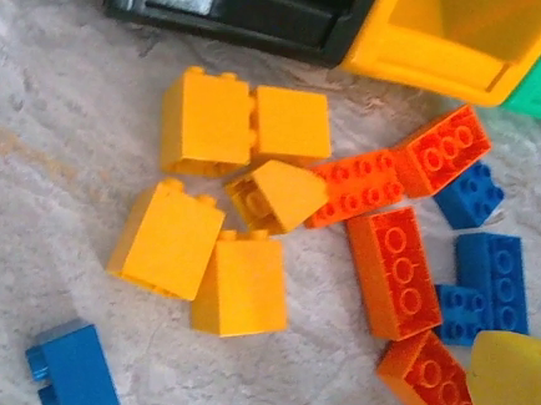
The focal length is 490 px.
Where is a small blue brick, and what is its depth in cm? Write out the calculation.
Position in the image: (470, 198)
Edge pixels: (447, 218), (493, 182)
Size in pixels = √((493 − 447)² + (218 − 182)²) = 58 px
True size ≈ 3.5 cm
Depth = focal length × true size ÷ size in pixels = 490 × 3.5 ÷ 58 = 29.6 cm
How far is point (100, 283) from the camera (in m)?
0.209
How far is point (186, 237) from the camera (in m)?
0.196
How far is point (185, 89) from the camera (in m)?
0.209
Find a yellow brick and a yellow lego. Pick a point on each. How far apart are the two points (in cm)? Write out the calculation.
Yellow brick: pixel (241, 299), depth ≈ 20.1 cm
Yellow lego: pixel (171, 229), depth ≈ 19.4 cm
Gap in the image plane ≈ 4.1 cm
Depth gap = 20.1 − 19.4 = 0.7 cm
Distance = √(gap in the image plane² + depth gap²) = √(4.1² + 0.7²) = 4.2 cm
